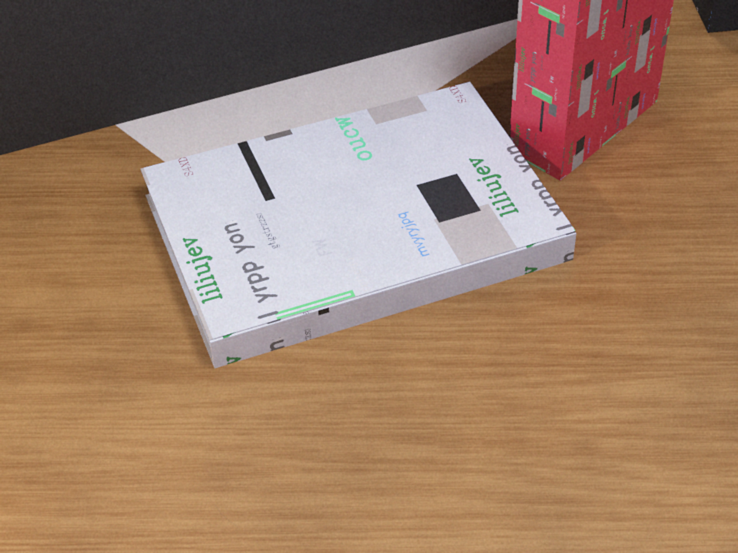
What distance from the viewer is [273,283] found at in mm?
661

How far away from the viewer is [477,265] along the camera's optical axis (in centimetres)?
67.1

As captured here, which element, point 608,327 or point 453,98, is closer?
point 608,327

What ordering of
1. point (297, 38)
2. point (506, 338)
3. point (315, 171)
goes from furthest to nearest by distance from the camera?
point (297, 38)
point (315, 171)
point (506, 338)

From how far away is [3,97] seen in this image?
738mm

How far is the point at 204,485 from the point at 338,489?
0.060 meters

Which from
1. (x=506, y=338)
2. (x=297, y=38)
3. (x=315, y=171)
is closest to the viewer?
(x=506, y=338)

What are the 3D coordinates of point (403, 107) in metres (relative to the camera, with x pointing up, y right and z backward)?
(0.094, 0.019, -0.752)

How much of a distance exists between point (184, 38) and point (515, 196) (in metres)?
0.208

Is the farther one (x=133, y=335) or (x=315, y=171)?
(x=315, y=171)

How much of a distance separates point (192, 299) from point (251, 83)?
173mm

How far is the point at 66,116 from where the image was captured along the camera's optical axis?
76.2 cm

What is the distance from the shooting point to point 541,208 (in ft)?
2.276

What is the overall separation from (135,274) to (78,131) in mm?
120

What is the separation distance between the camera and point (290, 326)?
25.61 inches

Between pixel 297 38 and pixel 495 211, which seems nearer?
pixel 495 211

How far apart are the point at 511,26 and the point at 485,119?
0.116m

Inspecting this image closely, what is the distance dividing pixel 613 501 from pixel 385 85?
30.9 centimetres

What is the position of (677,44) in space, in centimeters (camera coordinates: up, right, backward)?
(14.0, 18.6, -81.9)

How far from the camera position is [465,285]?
67.8 cm

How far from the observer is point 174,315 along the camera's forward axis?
0.676 m

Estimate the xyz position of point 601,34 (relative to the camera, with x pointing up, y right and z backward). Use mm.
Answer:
(122, 118, -687)

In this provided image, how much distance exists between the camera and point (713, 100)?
78.1 centimetres
